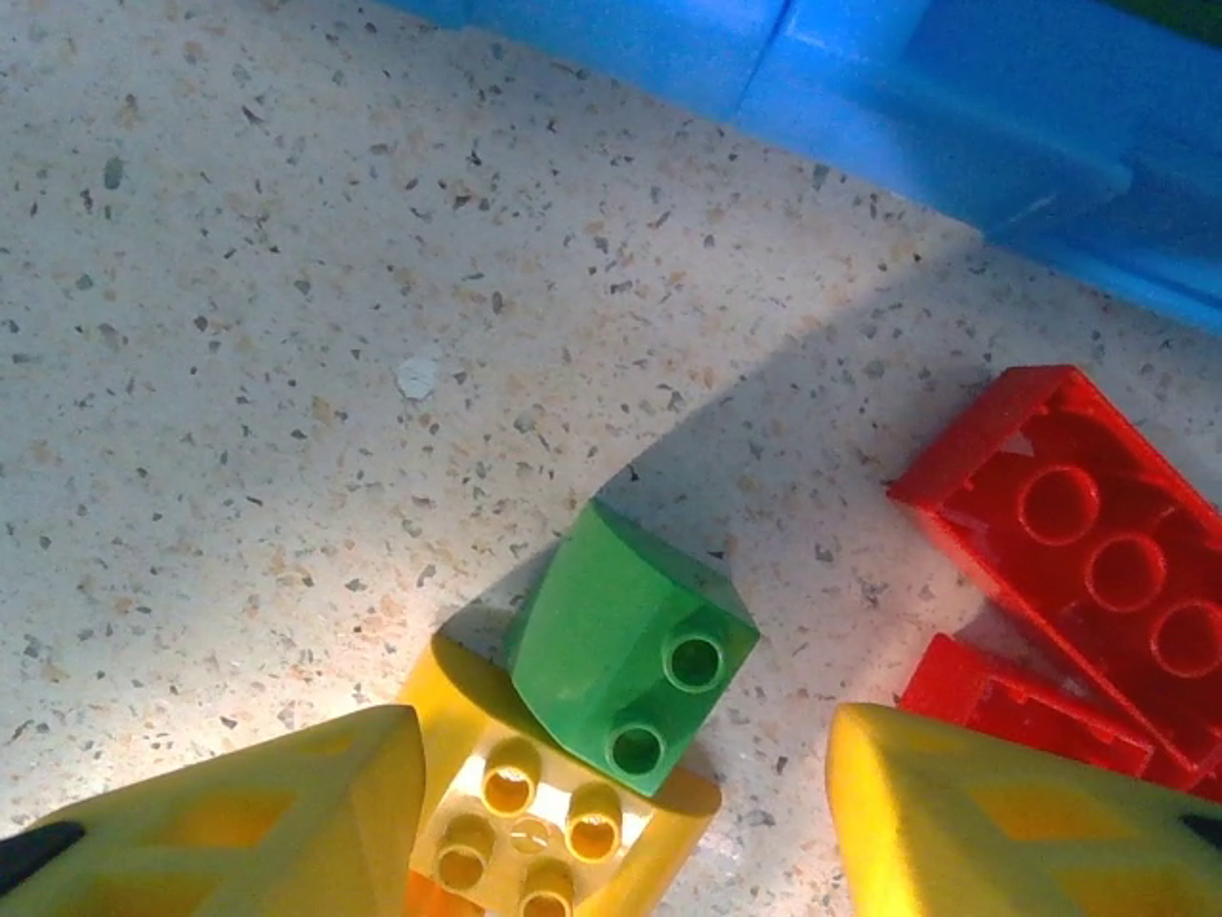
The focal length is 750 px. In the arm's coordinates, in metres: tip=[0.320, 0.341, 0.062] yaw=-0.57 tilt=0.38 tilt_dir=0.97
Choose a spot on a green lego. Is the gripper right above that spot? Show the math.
Green lego: at (631, 639)
Where the gripper would land: (622, 685)
Offset right in the image ≈ 0.002 m
Offset up in the image ≈ 0.007 m
Image right, in the arm's axes = (cos(yaw), sin(yaw)) = (cos(-0.57), sin(-0.57)) = (0.842, -0.540)
Image up, in the arm's axes = (-sin(yaw), cos(yaw)) = (0.540, 0.842)
Move = offset right · image right + offset up · image up = 0.002 · (0.842, -0.540) + 0.007 · (0.540, 0.842) = (0.005, 0.005) m
Goal = tip + move = (0.320, 0.341) + (0.005, 0.005) = (0.325, 0.346) m
Distance to move = √(0.005² + 0.005²) = 0.007 m
Lined up (within 0.02 m)? 0.007 < 0.02, so yes
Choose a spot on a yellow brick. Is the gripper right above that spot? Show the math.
Yellow brick: at (527, 831)
Where the gripper would land: (622, 685)
Offset right in the image ≈ -0.016 m
Offset up in the image ≈ -0.029 m
Image right, in the arm's axes = (cos(yaw), sin(yaw)) = (cos(-0.57), sin(-0.57)) = (0.842, -0.540)
Image up, in the arm's axes = (-sin(yaw), cos(yaw)) = (0.540, 0.842)
Move = offset right · image right + offset up · image up = -0.016 · (0.842, -0.540) + (-0.029) · (0.540, 0.842) = (-0.029, -0.016) m
Goal = tip + move = (0.320, 0.341) + (-0.029, -0.016) = (0.291, 0.325) m
Distance to move = √((-0.029)² + (-0.016)²) = 0.033 m
Lined up (within 0.02 m)? 0.033 ≥ 0.02, so no
